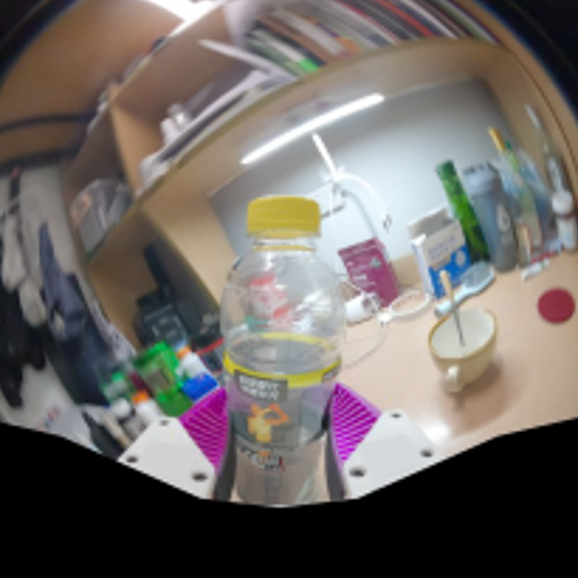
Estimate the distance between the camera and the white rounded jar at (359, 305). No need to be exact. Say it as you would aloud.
five hundred thirty-four millimetres

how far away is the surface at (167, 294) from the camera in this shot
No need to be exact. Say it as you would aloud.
six hundred seventy-six millimetres

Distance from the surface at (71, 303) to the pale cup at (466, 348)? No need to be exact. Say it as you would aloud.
seven hundred seventy millimetres

